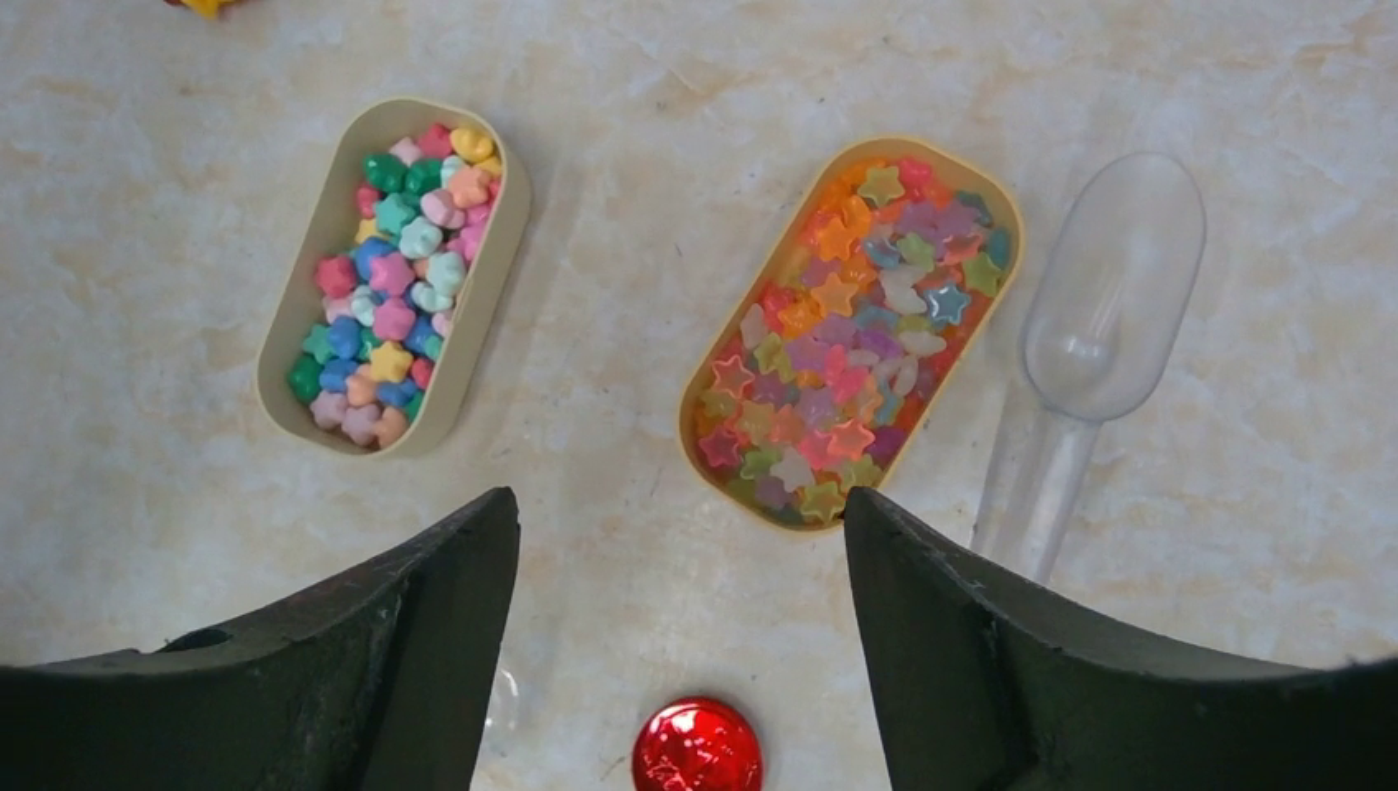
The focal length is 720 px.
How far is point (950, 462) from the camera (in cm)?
35.5
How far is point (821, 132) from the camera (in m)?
0.381
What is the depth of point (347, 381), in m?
0.381
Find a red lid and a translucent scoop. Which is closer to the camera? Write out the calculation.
Red lid: at (696, 753), depth ≈ 35.2 cm
Translucent scoop: at (1123, 262), depth ≈ 31.4 cm
Compare the depths: 31.4 < 35.2
Closer to the camera: translucent scoop
